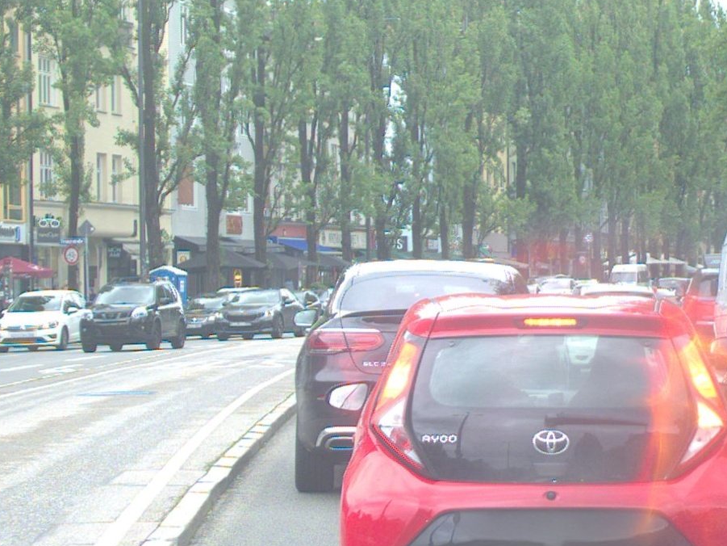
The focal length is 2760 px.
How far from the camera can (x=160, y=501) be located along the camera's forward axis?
17436mm

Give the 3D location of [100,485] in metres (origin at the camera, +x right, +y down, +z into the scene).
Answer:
(-1.81, 1.44, 19.03)

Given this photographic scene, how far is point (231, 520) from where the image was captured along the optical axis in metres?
17.2

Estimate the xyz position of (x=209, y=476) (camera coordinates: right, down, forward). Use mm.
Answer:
(-1105, 1442, 19852)

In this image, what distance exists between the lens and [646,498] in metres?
10.2

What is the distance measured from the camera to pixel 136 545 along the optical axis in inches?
580

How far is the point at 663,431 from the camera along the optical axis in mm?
10334

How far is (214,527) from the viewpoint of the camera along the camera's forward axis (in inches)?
625

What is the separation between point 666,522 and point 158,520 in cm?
648

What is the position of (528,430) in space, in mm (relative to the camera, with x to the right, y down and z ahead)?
(614, 583, 10306)

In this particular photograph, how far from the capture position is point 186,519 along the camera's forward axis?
53.7 ft

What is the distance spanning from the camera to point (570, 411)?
10.4 metres

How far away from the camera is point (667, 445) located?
403 inches

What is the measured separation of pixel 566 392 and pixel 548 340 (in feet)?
1.07

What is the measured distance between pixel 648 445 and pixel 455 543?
0.81m
